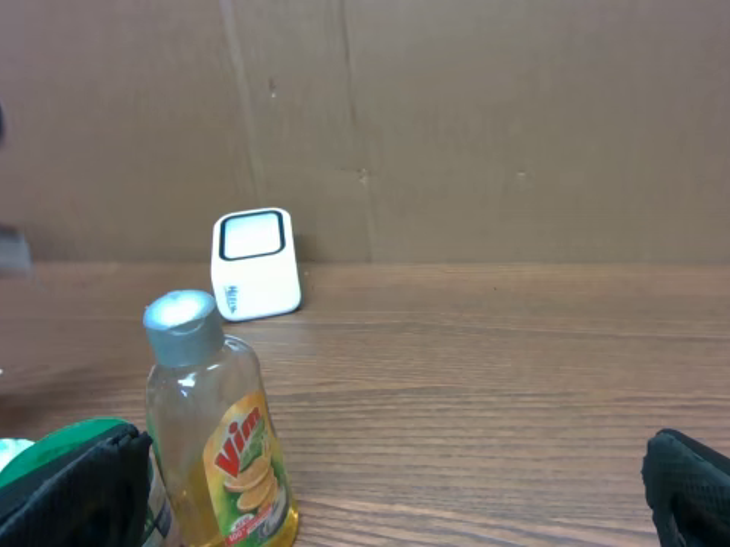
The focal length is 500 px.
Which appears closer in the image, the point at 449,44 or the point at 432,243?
the point at 449,44

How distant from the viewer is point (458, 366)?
428 millimetres

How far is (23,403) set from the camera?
1.517ft

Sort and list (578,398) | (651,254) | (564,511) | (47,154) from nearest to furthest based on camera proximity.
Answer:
1. (564,511)
2. (578,398)
3. (651,254)
4. (47,154)

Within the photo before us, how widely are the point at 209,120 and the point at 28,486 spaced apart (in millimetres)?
634

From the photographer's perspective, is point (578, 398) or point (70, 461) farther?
point (578, 398)

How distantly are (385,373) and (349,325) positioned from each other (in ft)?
0.316

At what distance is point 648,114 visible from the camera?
500mm

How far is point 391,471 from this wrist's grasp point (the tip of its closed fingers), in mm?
257

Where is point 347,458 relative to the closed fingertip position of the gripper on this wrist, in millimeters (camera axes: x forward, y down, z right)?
(254, 95, -20)

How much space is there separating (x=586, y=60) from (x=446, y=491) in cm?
44.8

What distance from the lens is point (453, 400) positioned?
1.274 feet

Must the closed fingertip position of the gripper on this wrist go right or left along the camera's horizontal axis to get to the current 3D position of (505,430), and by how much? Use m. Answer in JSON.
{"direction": "right", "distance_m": 0.094}

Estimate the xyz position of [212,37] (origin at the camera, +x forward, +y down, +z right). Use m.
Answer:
(0.599, -0.281, -0.180)

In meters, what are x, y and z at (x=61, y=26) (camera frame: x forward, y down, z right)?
(0.650, -0.311, -0.379)

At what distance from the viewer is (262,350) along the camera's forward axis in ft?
1.624

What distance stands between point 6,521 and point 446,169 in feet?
1.845

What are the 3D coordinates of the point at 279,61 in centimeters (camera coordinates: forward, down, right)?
(58.8, -25.0, -9.9)

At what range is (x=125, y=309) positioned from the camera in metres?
0.618

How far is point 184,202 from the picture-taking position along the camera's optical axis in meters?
0.709

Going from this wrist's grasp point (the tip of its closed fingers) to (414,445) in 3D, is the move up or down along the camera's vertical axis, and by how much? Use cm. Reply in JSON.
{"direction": "down", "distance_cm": 8.9}

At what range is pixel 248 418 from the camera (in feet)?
0.806

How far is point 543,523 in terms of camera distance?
280mm

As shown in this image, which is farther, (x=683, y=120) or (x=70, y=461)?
(x=683, y=120)

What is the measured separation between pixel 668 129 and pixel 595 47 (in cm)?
11.9

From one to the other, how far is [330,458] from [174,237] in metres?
0.498

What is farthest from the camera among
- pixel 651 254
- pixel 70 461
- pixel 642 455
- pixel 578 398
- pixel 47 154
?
pixel 47 154
